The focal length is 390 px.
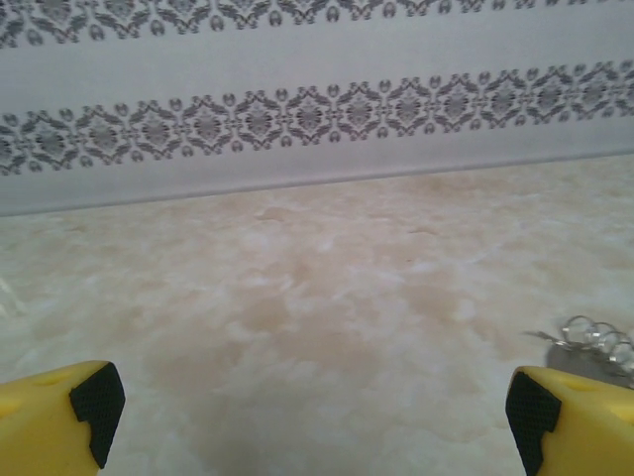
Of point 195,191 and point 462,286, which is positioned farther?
point 195,191

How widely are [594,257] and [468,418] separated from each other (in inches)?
8.35

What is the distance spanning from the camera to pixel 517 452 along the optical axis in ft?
0.704

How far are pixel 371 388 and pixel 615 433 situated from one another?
0.200 meters

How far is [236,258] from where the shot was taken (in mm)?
367

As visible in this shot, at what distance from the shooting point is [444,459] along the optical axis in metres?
0.214

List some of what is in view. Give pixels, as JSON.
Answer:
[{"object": "keyring", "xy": [594, 335]}]

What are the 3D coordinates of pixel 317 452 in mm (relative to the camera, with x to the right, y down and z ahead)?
(4, 121, 221)

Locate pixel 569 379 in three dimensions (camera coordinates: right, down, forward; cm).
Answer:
(5.5, 2.9, 8.2)

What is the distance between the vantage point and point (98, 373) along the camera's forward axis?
0.282 ft

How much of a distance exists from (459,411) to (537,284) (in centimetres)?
14.4

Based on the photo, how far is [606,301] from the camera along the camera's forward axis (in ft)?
0.980

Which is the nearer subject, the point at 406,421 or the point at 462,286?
the point at 406,421

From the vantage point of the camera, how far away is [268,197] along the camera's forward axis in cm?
45.3

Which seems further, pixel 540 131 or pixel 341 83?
pixel 540 131

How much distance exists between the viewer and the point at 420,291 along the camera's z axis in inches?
12.59

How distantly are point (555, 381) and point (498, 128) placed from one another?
0.488 m

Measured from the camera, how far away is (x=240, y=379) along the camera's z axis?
263 millimetres
